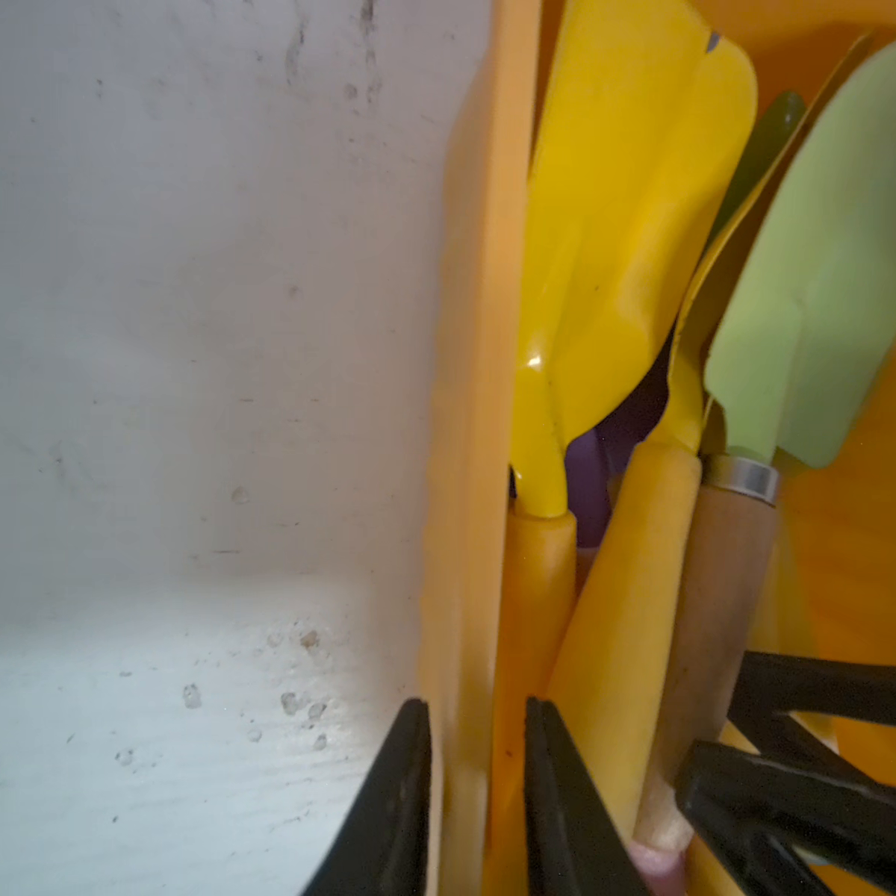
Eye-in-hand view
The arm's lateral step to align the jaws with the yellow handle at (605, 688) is 1in right.
